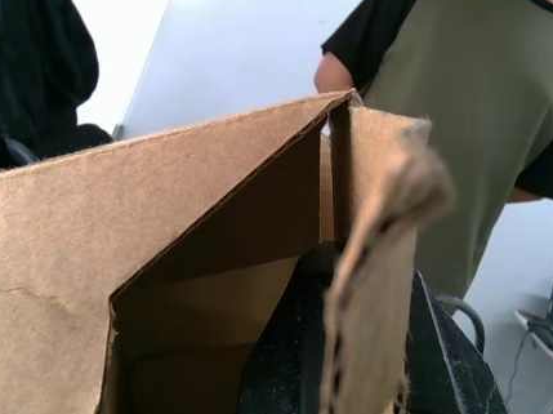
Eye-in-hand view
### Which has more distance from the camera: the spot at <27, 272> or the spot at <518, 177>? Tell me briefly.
I think the spot at <518, 177>.

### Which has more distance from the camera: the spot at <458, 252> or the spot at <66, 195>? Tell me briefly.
I think the spot at <458, 252>.

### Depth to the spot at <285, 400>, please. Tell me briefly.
It's 6.1 centimetres away.

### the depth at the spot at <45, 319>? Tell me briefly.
I'd say 6.2 centimetres.

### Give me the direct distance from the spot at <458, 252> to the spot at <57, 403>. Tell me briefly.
Looks like 92.0 centimetres.

